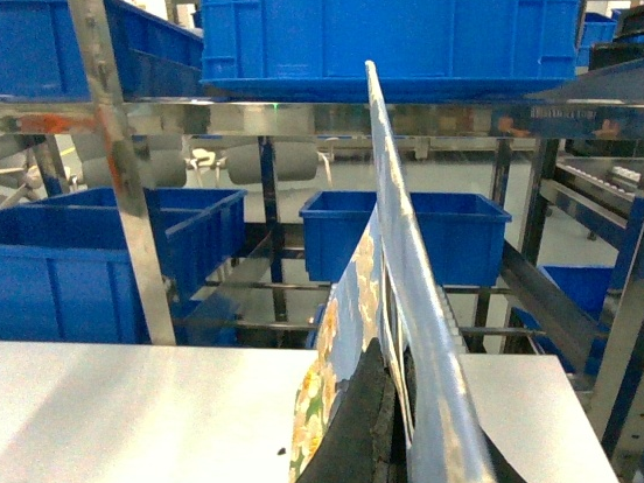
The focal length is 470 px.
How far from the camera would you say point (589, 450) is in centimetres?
49.0

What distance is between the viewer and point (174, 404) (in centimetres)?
59.2

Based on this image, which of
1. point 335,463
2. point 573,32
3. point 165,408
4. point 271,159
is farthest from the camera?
point 271,159

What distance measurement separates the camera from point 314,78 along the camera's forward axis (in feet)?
1.623

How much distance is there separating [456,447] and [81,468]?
57.5 centimetres

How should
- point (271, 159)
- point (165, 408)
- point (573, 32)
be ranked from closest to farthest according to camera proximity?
point (573, 32) < point (165, 408) < point (271, 159)

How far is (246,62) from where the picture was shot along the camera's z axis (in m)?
0.506

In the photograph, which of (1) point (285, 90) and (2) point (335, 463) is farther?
(1) point (285, 90)

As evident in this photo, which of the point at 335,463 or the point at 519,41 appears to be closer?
the point at 335,463

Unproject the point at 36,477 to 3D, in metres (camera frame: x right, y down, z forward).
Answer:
(-0.300, 0.250, 0.513)

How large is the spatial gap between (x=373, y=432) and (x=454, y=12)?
19.54 inches

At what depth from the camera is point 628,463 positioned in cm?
73.7

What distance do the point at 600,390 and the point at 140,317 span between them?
0.716 meters

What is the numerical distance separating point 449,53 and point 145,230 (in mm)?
420

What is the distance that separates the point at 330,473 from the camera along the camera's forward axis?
64mm

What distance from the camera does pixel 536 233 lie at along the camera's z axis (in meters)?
1.201

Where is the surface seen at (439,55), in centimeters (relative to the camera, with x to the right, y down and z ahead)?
(12.4, -19.6, 48.7)

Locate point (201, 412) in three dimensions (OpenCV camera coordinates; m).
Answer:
(-0.145, 0.208, 0.577)

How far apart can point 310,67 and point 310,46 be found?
0.82 inches

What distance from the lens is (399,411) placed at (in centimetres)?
8.3

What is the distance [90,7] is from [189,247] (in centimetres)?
52.7

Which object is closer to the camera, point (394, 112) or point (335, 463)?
point (335, 463)

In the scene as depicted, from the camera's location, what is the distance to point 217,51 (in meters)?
0.507
